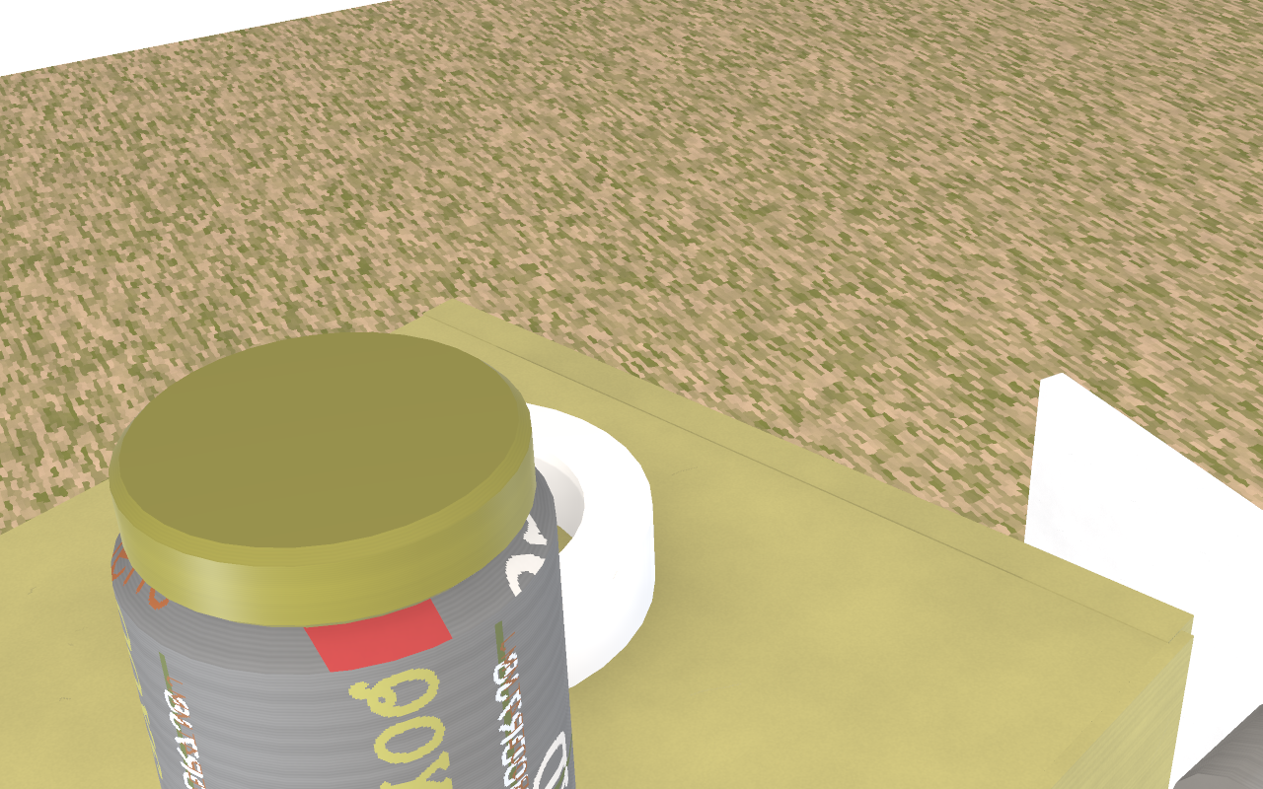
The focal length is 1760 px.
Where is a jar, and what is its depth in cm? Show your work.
Location: (342, 573)
Opposite edges: (112, 585), (559, 553)
Span in the image = √((559 − 112)² + (585 − 553)²) = 448 px
Physical span ≈ 7.2 cm
Distance = focal length × physical span / span in the image = 1760 × 7.2 / 448 = 28.3 cm
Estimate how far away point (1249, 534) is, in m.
1.121
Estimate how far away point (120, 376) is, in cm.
343.8
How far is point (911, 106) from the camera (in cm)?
445.1
